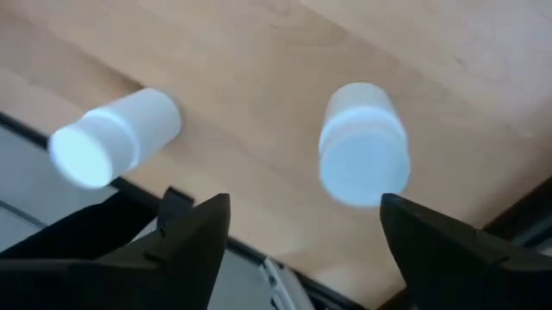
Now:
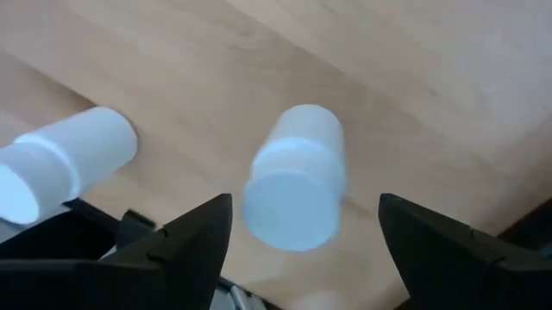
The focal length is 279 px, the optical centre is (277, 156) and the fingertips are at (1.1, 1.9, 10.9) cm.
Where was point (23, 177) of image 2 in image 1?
[99, 144]
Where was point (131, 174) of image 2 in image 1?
[173, 152]
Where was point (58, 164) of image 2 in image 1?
[124, 136]
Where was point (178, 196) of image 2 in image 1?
[220, 173]
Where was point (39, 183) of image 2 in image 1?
[112, 150]
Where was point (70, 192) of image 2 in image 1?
[133, 161]
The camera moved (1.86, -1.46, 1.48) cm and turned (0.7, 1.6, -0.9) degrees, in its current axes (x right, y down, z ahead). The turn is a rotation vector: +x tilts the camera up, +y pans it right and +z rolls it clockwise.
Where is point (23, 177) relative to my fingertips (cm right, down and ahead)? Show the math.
In image 1: (99, 144)
Lens distortion: small
With the camera's turn undone = (99, 144) rotated by (-0.7, -1.6, 0.9) degrees = (88, 144)
Disparity in x = 88 - 23 = 65 px
Pixels from centre = 88 - 277 = -189 px
Depth = (focal length * move right - pixels from centre * move ahead) / disparity = (279 * 1.86 - (-189) * 1.48) / 65 = (518.94 - (-279.72)) / 65 = 798.66 / 65 = 12.3 cm
Right of the camera = (x - centre x) * depth / focal length = (23 - 277) * 12.3 / 279 = -11.2 cm
Down from the camera = (y - centre y) * depth / focal length = (177 - 156) * 12.3 / 279 = 0.9 cm
From the fingertips = (right, down, depth) - fingertips = (-11.2, 0.9, 12.3) - (1.1, 1.9, 10.9) = (-12.3, -1.0, 1.4) cm
If I closed now, would that point be between the fingertips? no
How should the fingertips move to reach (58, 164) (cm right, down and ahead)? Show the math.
In image 1: (124, 136)
Lens distortion: small
With the camera's turn undone = (124, 136) rotated by (-0.7, -1.6, 0.9) degrees = (114, 137)
Disparity in x = 114 - 58 = 56 px
Pixels from centre = 114 - 277 = -163 px
Depth = (focal length * move right - pixels from centre * move ahead) / disparity = (279 * 1.86 - (-163) * 1.48) / 56 = (518.94 - (-241.24)) / 56 = 760.18 / 56 = 13.6 cm
Right of the camera = (x - centre x) * depth / focal length = (58 - 277) * 13.6 / 279 = -10.7 cm
Down from the camera = (y - centre y) * depth / focal length = (164 - 156) * 13.6 / 279 = 0.4 cm
From the fingertips = (right, down, depth) - fingertips = (-10.7, 0.4, 13.6) - (1.1, 1.9, 10.9) = (-11.8, -1.5, 2.7) cm
If I closed now, would that point be between the fingertips? no
